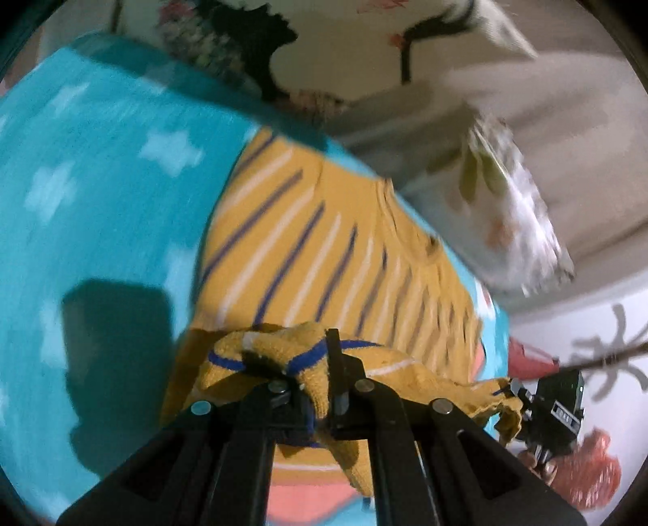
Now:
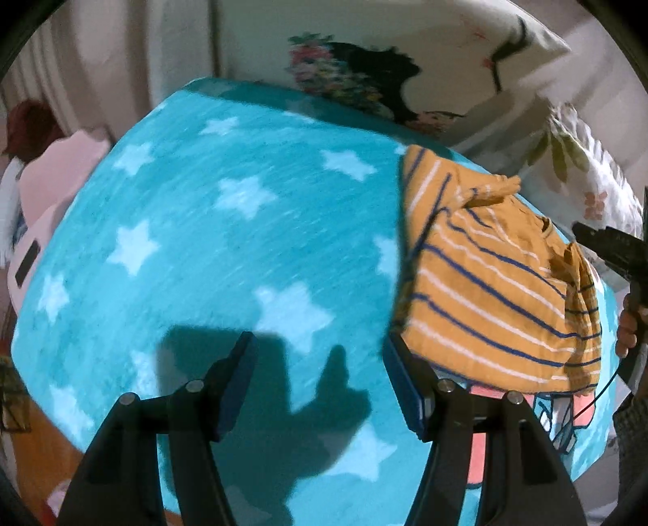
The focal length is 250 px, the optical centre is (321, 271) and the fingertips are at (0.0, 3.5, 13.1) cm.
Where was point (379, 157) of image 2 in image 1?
[216, 143]
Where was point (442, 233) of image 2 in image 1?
[253, 247]
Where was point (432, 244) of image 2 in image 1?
[229, 263]
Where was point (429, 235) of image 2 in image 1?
[232, 249]
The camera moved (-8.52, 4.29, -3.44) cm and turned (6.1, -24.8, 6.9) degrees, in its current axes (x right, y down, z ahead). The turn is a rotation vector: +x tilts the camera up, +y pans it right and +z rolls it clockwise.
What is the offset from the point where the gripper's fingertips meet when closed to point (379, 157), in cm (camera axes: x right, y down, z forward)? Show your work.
In image 1: (216, 143)
Lens distortion: too large to triangulate
Estimated depth: about 26.9 cm
Right of the camera: about 6.9 cm
Down from the camera: about -13.5 cm
From the fingertips = (right, down, depth) - fingertips = (6.9, -13.5, 26.9) - (0.0, 3.5, 13.1) = (6.9, -17.0, 13.8) cm
Would closing now pinch that exact spot? no
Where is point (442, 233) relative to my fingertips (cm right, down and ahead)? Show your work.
In image 1: (253, 247)
Lens distortion: too large to triangulate
Estimated depth: about 20.0 cm
Right of the camera: about 10.8 cm
Down from the camera: about -3.3 cm
From the fingertips = (right, down, depth) - fingertips = (10.8, -3.3, 20.0) - (0.0, 3.5, 13.1) = (10.8, -6.8, 6.9) cm
Would closing now pinch that exact spot? no
